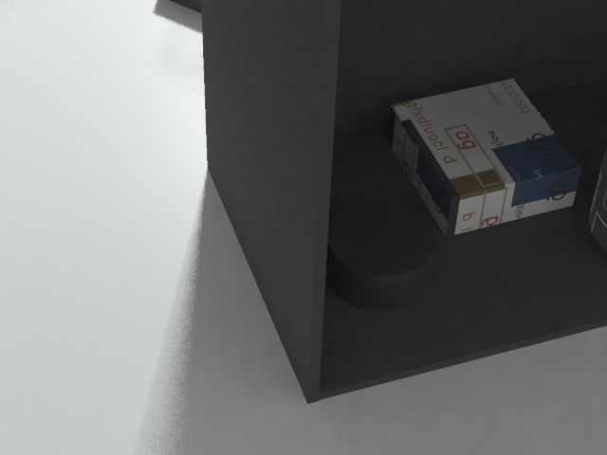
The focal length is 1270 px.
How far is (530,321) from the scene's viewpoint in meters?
0.604

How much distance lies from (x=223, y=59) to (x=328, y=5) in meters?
0.173

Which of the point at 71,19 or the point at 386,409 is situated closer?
the point at 386,409

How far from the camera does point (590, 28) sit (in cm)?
70.6

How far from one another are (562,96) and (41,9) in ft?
1.049

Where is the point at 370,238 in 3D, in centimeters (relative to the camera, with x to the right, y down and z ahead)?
(3.2, 0.5, 60.5)

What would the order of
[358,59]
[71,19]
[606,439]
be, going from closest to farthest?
1. [606,439]
2. [358,59]
3. [71,19]

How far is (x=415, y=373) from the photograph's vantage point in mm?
585

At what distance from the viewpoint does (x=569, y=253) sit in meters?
0.637

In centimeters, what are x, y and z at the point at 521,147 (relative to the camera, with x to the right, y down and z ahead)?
(11.2, -4.1, 65.2)

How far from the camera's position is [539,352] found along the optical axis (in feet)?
1.962

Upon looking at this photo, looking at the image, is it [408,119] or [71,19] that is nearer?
[408,119]

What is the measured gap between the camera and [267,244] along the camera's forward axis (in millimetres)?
581

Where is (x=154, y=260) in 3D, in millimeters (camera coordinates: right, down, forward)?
(-74, 16, 633)

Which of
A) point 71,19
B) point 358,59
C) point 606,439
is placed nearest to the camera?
point 606,439

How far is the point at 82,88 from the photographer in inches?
28.64

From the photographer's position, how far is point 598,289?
24.42 inches

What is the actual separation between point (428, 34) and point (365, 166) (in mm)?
77

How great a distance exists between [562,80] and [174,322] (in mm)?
275

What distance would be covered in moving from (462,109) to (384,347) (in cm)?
15.1

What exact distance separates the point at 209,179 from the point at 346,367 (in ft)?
0.485

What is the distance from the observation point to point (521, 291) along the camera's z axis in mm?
618

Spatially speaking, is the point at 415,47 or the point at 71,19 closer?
the point at 415,47
